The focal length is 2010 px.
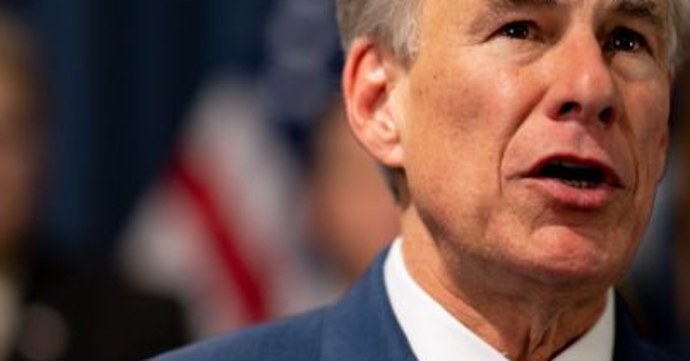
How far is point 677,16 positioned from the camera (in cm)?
258

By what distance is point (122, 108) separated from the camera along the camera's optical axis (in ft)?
18.4

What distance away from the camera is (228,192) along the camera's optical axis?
18.3ft

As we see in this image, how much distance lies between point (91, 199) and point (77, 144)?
0.52 ft

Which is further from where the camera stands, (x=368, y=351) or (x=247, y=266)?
(x=247, y=266)

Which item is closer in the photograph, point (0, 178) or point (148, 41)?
point (0, 178)

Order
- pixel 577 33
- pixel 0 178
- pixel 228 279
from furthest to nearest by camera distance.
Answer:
pixel 228 279, pixel 0 178, pixel 577 33

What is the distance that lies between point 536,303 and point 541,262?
0.37 ft

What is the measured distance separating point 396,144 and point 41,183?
8.39ft

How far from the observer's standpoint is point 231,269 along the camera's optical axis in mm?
5519

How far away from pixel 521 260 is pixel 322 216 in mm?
2651

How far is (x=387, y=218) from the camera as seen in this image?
4.52m

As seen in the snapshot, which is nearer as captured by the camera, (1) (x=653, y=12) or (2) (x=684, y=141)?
(1) (x=653, y=12)

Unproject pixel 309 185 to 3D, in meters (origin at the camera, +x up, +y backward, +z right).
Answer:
(-0.01, -5.58, -0.10)

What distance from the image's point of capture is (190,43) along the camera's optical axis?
5653mm

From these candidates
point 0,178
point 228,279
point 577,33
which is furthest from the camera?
point 228,279

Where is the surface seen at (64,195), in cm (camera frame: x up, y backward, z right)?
(-4, -556, -78)

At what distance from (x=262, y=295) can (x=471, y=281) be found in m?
3.04

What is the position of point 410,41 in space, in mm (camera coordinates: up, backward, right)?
(171, -2500, 80)

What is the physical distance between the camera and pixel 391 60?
2.56 meters

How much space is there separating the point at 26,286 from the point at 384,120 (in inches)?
72.5

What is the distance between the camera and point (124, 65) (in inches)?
219

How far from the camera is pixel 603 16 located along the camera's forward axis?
7.88 feet
